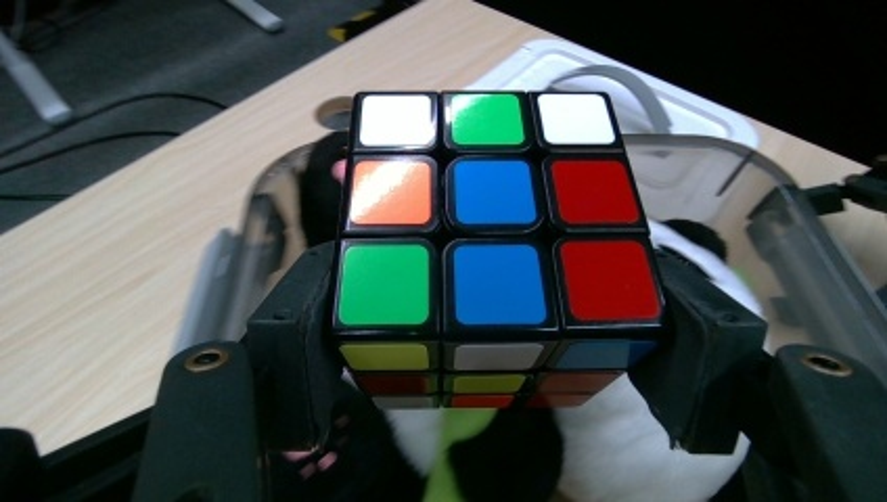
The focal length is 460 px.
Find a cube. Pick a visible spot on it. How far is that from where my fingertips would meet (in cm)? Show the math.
Where the fingertips would meet: pixel (481, 281), depth ≈ 11.4 cm
Cube: pixel (492, 222), depth ≈ 8.6 cm
Forward = object depth − fingertip depth = 8.6 − 11.4 = -2.8 cm
Right of the fingertips ≈ 0.0 cm
Down from the fingertips ≈ -1.3 cm
Total distance = √(forward² + right² + down²) = √((-2.8)² + 0.0² + (-1.3)²) = 3.1 cm
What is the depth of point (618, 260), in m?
0.083
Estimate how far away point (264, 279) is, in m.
0.183
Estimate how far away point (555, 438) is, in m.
0.173
